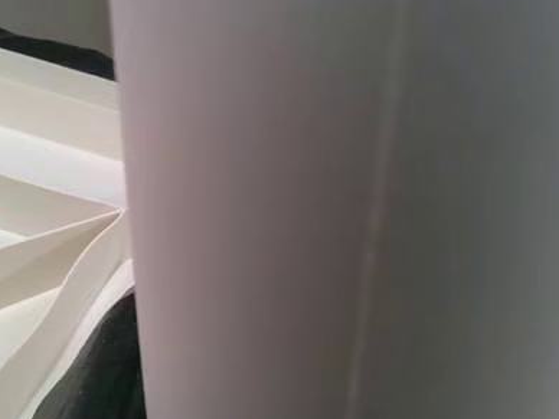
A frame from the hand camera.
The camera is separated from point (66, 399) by 6.2 cm.
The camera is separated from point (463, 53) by 4.6 cm.
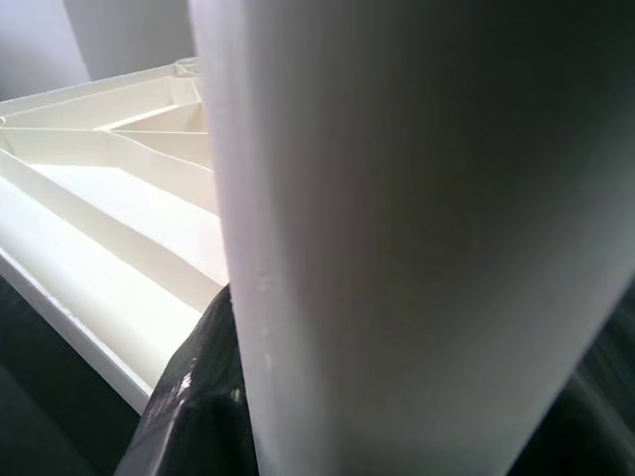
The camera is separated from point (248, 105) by 5.2 cm.
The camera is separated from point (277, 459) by 6.2 cm.
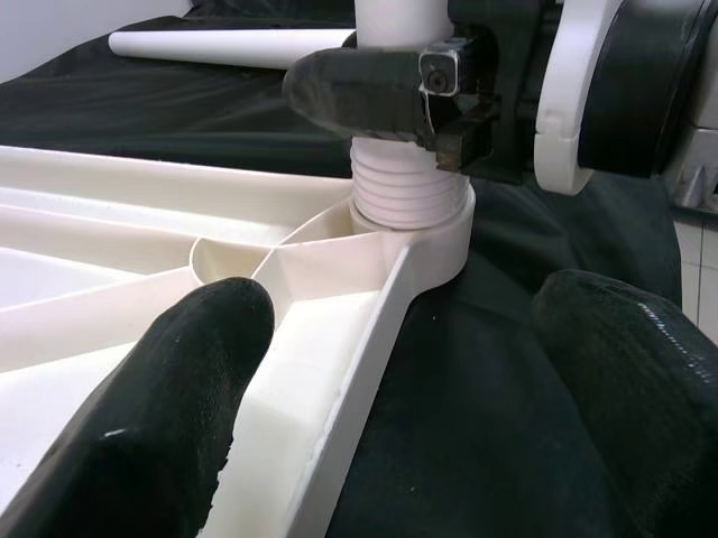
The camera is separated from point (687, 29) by 10.1 cm.
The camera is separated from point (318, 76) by 15.3 cm.
